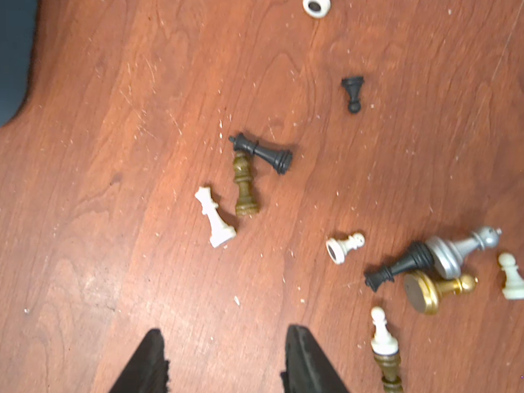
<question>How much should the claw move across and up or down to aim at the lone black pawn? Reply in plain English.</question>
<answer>Needs 83mm right and 23mm up to point at the lone black pawn.</answer>
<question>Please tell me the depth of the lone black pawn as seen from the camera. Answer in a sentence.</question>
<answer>I'd estimate 232mm.</answer>
